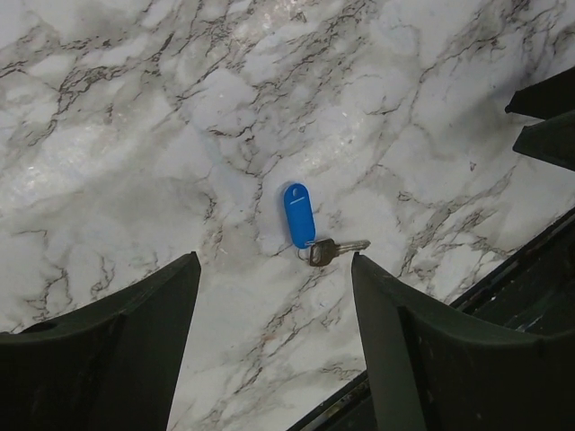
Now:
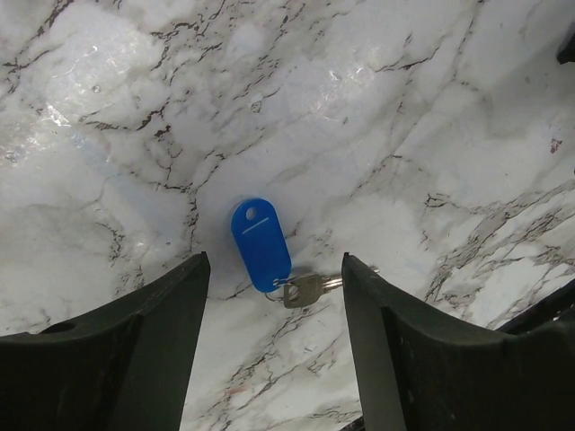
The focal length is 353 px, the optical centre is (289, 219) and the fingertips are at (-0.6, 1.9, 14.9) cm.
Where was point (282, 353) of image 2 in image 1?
[304, 306]
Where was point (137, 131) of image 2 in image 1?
[236, 137]
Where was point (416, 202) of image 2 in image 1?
[392, 196]
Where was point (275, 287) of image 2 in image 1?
[306, 246]
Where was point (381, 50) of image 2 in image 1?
[370, 103]
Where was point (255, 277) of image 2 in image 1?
[294, 237]
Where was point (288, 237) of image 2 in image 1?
[314, 213]
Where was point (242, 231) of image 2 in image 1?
[290, 202]
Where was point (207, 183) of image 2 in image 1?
[270, 172]
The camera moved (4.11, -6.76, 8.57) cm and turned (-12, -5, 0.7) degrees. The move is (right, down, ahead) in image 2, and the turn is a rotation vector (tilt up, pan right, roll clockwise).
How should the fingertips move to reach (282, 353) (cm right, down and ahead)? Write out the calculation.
Match in image 1: (304, 306)
Lens distortion: small
Without the rotation = (304, 306) rotated by (12, 5, -0.7) degrees = (335, 230)
Parallax in y = 230 - 353 = -123 px
Pixels from centre = 230 - 219 = 11 px
Depth = (focal length * move down - pixels from centre * move ahead) / parallax = (353 * (-6.76) - 11 * 8.57) / (-123) = (-2386.28 - 94.27) / (-123) = -2480.55 / (-123) = 20.2 cm
Right of the camera = (x - centre x) * depth / focal length = (282 - 289) * 20.2 / 353 = -0.4 cm
Down from the camera = (y - centre y) * depth / focal length = (353 - 219) * 20.2 / 353 = 7.7 cm
Offset = (right, down, depth) - fingertips = (-0.4, 7.7, 20.2) - (-0.6, 1.9, 14.9) = (0.2, 5.8, 5.3) cm
Between the fingers? no
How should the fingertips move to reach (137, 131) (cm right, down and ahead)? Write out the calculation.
Match in image 1: (236, 137)
Lens distortion: small
Without the rotation = (236, 137) rotated by (12, 5, -0.7) degrees = (263, 56)
Parallax in x = 263 - 137 = 126 px
Pixels from centre = 263 - 289 = -26 px
Depth = (focal length * move right - pixels from centre * move ahead) / parallax = (353 * 4.11 - (-26) * 8.57) / 126 = (1450.83 - (-222.82)) / 126 = 1673.65 / 126 = 13.3 cm
Right of the camera = (x - centre x) * depth / focal length = (137 - 289) * 13.3 / 353 = -5.7 cm
Down from the camera = (y - centre y) * depth / focal length = (131 - 219) * 13.3 / 353 = -3.3 cm
Offset = (right, down, depth) - fingertips = (-5.7, -3.3, 13.3) - (-0.6, 1.9, 14.9) = (-5.1, -5.2, -1.6) cm
Between the fingers? no
